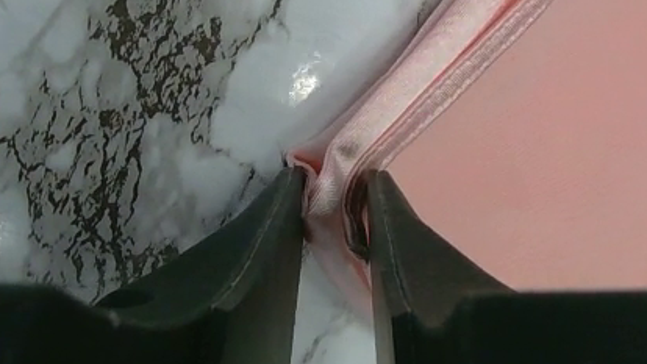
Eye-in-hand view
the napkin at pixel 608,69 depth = 18.3 centimetres.
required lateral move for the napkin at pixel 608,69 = Right.
